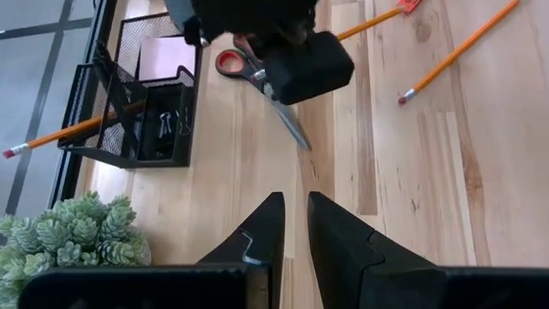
Question: Work out how far pixel [355, 268] is from the slanting pencil at [62, 134]. Use meters. Reply in plain English.
Answer: Around 0.357 m, point to point.

Question: depth of pixel [80, 149]
Use meters. Reply in plain English.
Answer: Estimated at 0.322 m.

Question: What's the camera's distance to the slanting pencil at [62, 134]? Use meters. Reply in plain English.
Answer: Approximately 0.317 m.

Question: I want to know how far pixel [36, 164] is from the camera. Use meters. Reply in plain English.
Answer: Close to 1.618 m.

Question: What is the Euclidean distance between pixel [31, 17] and pixel [241, 257]? Use meters. Reply in plain English.
Answer: I'd say 2.694 m.

Question: I want to know how far pixel [426, 103] is from the camera. Use meters. Reply in plain English.
Answer: That's 0.339 m.

Question: Tell me the distance between the camera and pixel [503, 51]. Use meters. Reply in plain English.
Answer: Somewhere near 0.333 m.

Question: Depth to pixel [31, 17], please. Use meters. Reply in plain English.
Answer: The camera is 1.982 m from pixel [31, 17].

